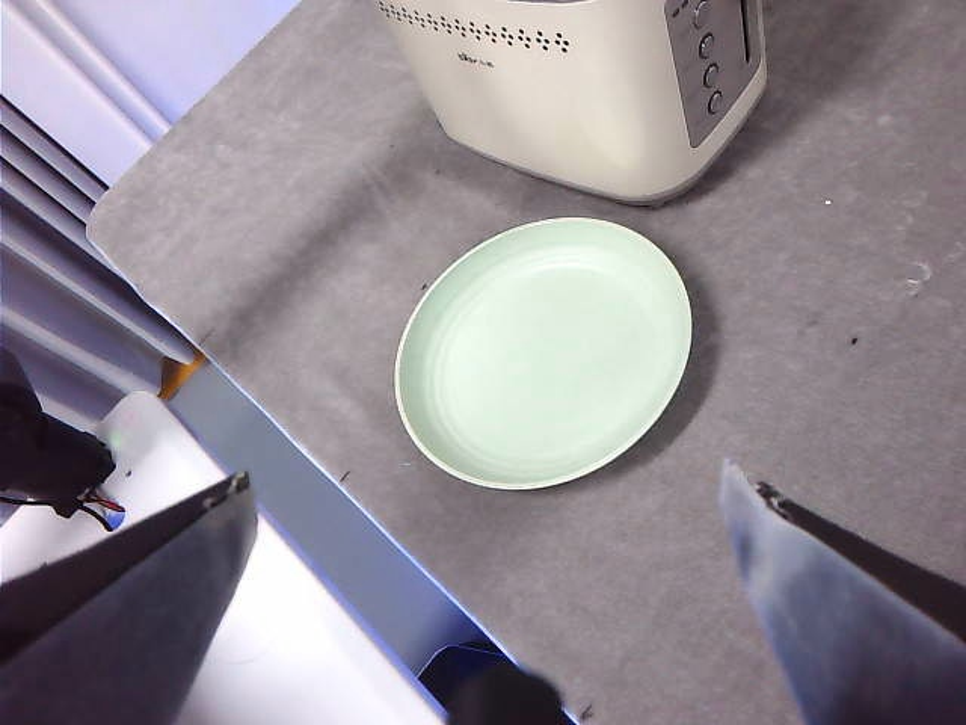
Input: Is the width of the mint-green plate above 50 centimeters?
Output: No.
Input: From the camera, how far is the mint-green plate? (in centimetres)
Output: 45.2
